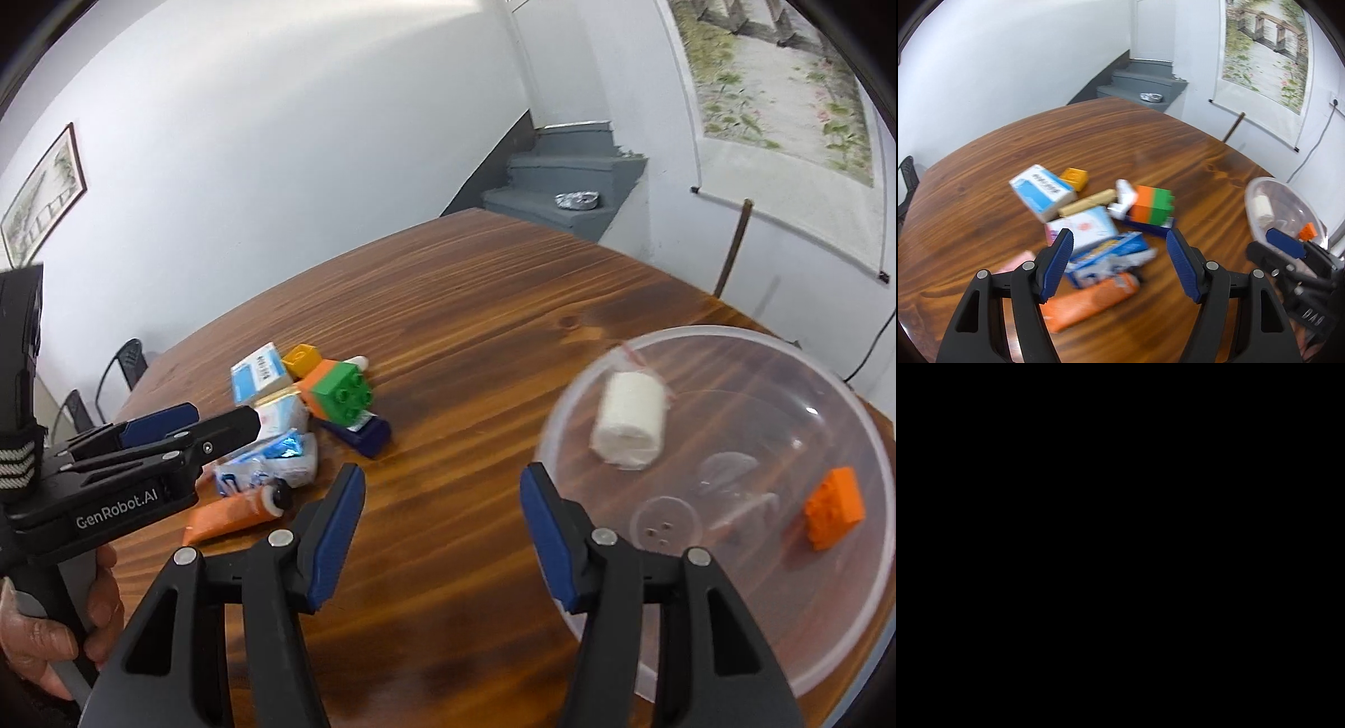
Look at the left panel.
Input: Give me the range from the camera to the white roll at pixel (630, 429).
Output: The white roll at pixel (630, 429) has a depth from the camera of 5.7 inches.
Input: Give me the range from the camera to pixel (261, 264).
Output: Pixel (261, 264) has a depth from the camera of 67.2 inches.
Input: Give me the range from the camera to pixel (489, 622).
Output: Pixel (489, 622) has a depth from the camera of 5.0 inches.
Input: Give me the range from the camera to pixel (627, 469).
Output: Pixel (627, 469) has a depth from the camera of 6.4 inches.
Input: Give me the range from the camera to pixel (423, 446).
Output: Pixel (423, 446) has a depth from the camera of 8.8 inches.
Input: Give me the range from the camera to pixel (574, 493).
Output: Pixel (574, 493) has a depth from the camera of 6.5 inches.
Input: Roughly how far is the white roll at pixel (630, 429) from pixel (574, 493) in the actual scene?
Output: The straight-line distance between the white roll at pixel (630, 429) and pixel (574, 493) is 1.8 inches.
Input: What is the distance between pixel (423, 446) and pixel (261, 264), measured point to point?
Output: The direct distance between pixel (423, 446) and pixel (261, 264) works out to 76.3 inches.
